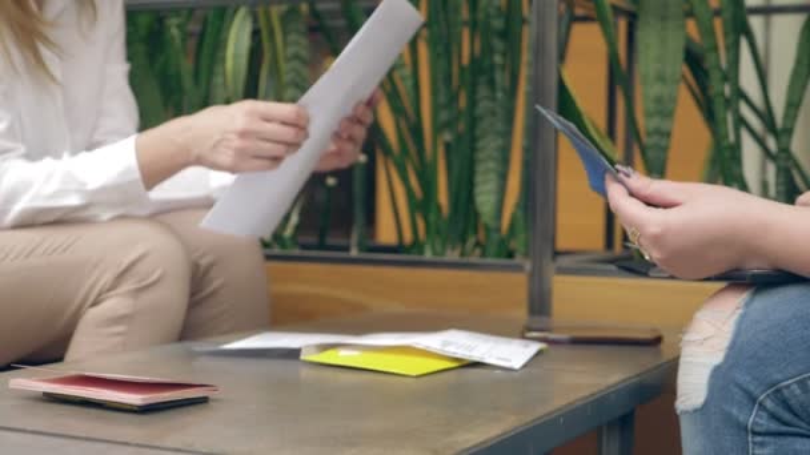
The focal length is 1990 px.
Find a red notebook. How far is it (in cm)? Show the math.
Pixel: (117, 391)
Endpoints: (8, 383), (216, 391)
Size in pixels = √((216 - 8)² + (391 - 383)²) = 208 px
Actual size ≈ 17.3 cm
Depth = focal length × actual size / size in pixels = 1990 × 17.3 / 208 = 165.5 cm
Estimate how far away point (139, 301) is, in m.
2.075
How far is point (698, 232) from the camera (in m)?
1.547
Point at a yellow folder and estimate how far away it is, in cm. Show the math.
Pixel: (385, 359)
Endpoints: (301, 355), (469, 362)
Size in pixels = √((469 - 301)² + (362 - 355)²) = 168 px
Actual size ≈ 16.2 cm
Depth = focal length × actual size / size in pixels = 1990 × 16.2 / 168 = 191.9 cm
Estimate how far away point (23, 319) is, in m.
2.055
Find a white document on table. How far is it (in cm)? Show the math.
Pixel: (414, 339)
Endpoints: (223, 345), (542, 347)
Size in pixels = √((542 - 223)² + (347 - 345)²) = 319 px
Actual size ≈ 31.8 cm
Depth = focal length × actual size / size in pixels = 1990 × 31.8 / 319 = 198.4 cm
